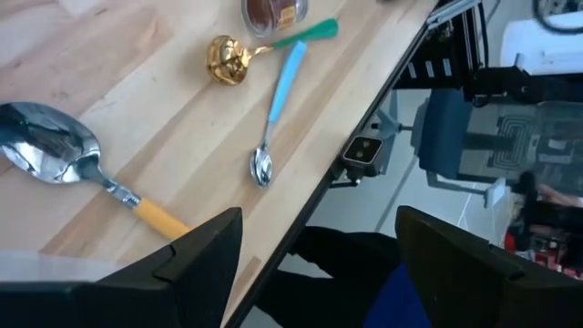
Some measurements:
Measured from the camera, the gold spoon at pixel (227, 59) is 242 mm away.
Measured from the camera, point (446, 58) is 661 mm away.
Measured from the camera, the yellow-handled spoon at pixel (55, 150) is 176 mm away.
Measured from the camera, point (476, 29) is 632 mm away.
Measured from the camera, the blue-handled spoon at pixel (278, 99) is 305 mm away.
